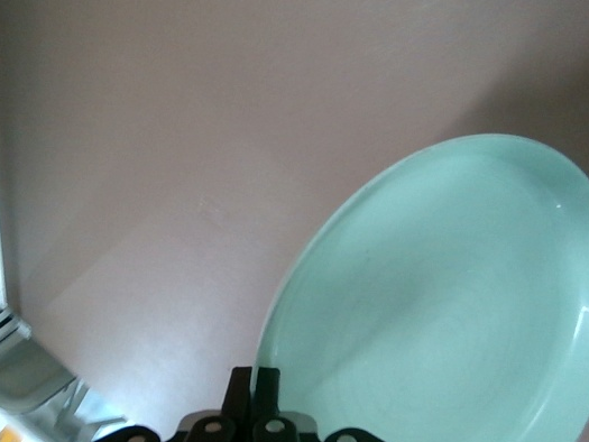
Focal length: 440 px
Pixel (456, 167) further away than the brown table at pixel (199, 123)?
no
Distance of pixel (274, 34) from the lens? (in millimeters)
Roughly 266mm.
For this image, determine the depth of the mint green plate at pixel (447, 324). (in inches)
Roughly 8in from the viewpoint.
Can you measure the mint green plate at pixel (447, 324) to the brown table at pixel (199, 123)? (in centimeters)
Straight line: 23cm.
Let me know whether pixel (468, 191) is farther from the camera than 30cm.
no
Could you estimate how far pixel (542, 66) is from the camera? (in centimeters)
22cm or so.
